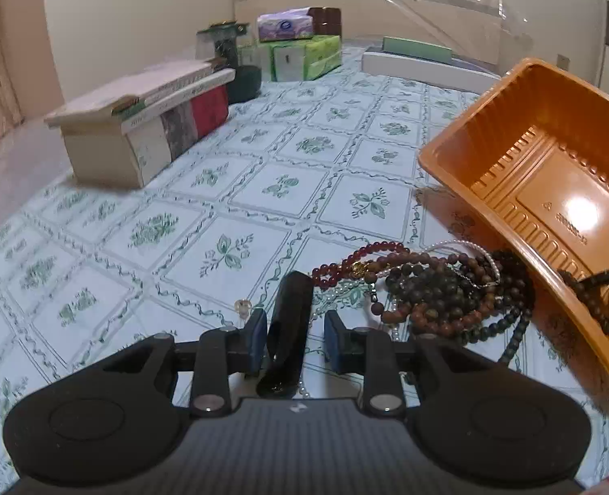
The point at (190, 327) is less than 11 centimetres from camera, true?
No.
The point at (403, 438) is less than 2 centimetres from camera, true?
No.
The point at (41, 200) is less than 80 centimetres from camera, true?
Yes.
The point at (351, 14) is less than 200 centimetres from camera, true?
Yes.
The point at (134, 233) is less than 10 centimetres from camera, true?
No.
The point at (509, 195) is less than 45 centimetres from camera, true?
Yes.
